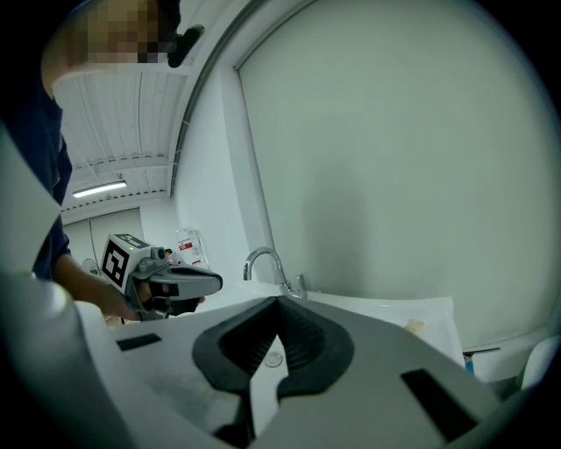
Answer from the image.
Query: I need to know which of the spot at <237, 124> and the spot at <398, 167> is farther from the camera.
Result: spot at <237, 124>
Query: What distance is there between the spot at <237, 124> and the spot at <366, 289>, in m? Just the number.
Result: 1.125
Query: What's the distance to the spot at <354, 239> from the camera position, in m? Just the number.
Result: 0.459
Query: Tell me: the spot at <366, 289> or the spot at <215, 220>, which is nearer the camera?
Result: spot at <366, 289>
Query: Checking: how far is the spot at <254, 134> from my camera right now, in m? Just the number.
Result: 0.724
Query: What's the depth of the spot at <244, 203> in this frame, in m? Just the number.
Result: 0.689
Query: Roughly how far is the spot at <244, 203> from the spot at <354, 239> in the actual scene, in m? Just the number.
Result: 0.550
